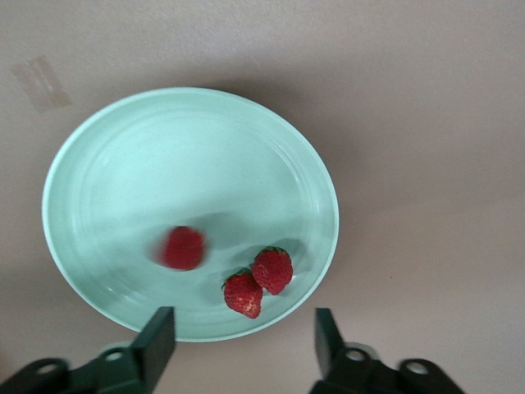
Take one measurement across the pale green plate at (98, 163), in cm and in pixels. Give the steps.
Real size ≈ 19.3 cm
Edge pixels: (46, 180), (335, 247)
Size in pixels = √((335 - 46)² + (247 - 180)²) = 297 px
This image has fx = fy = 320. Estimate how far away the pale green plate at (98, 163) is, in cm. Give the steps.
Distance from the camera = focal length × real size / size in pixels = 320 × 19.3 / 297 = 20.8 cm
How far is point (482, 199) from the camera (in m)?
0.262
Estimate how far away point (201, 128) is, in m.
0.204
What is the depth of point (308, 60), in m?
0.204
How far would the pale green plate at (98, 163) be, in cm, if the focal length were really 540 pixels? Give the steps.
Distance from the camera = focal length × real size / size in pixels = 540 × 19.3 / 297 = 35.1 cm
